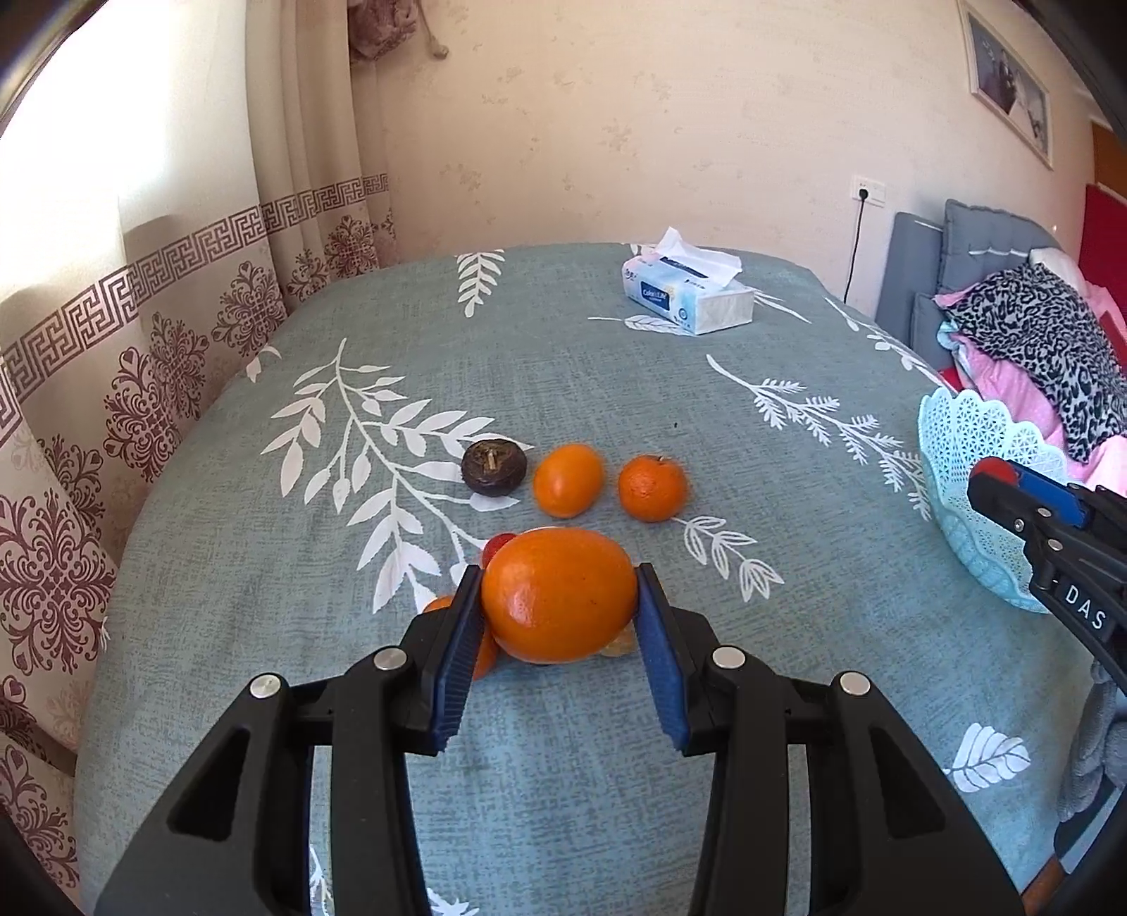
Q1. For the orange at (557, 590) and the dark wrinkled fruit at (494, 466), whose distance to the camera is larger?
A1. In terms of distance to the camera, between the orange at (557, 590) and the dark wrinkled fruit at (494, 466) the larger belongs to the dark wrinkled fruit.

Q2. Edge to edge, how wide is the orange at (557, 590)?
A2. A grasp on the orange at (557, 590) requires a jaw opening of about 4.0 centimeters.

